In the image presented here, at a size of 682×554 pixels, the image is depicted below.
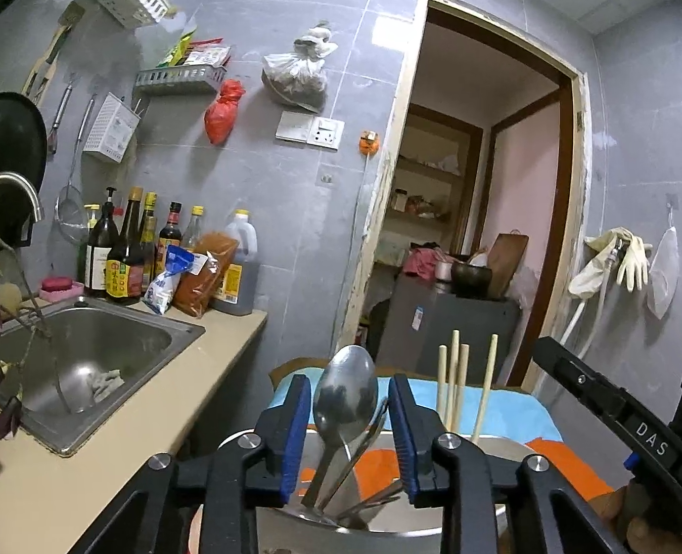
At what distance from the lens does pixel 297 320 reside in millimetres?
819

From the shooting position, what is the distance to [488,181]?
1.885 meters

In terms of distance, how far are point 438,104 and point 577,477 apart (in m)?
2.360

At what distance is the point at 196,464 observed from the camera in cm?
7.0

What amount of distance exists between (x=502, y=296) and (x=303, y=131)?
1.205 meters

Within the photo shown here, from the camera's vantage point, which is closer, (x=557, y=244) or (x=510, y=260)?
(x=557, y=244)

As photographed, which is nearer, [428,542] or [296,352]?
[428,542]

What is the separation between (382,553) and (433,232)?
88.11 inches

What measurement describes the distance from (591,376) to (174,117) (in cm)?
103.2

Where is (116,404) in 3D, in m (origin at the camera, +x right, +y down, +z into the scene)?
(-0.260, 0.138, 0.256)

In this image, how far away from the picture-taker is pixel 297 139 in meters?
0.753

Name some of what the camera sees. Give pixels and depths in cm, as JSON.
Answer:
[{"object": "metal holder", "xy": [344, 551], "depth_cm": 8.7}]

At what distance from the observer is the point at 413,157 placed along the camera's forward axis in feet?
6.817

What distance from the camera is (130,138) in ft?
2.019

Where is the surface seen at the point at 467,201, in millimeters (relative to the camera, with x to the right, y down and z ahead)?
(910, -563, 2036)

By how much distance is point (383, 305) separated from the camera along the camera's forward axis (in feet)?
5.929

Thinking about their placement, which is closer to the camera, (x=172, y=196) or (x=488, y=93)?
(x=172, y=196)

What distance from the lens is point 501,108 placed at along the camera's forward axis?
1733mm
